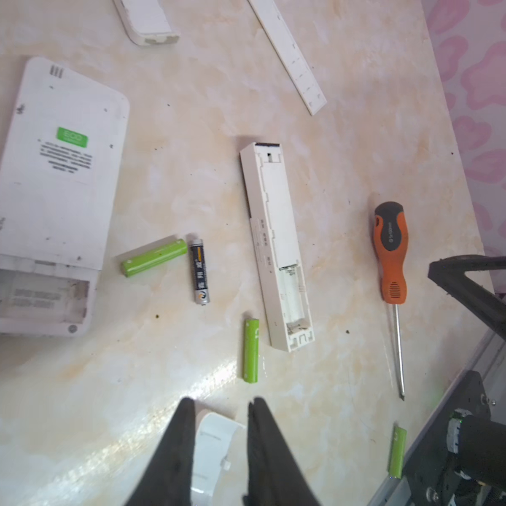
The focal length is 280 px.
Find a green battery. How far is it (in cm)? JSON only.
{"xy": [151, 259], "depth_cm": 18.0}
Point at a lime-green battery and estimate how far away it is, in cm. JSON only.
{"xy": [398, 438], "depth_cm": 29.5}
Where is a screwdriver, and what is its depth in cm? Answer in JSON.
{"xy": [390, 238], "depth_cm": 29.8}
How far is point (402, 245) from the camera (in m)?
0.296
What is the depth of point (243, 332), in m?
0.220
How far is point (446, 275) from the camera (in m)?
0.257
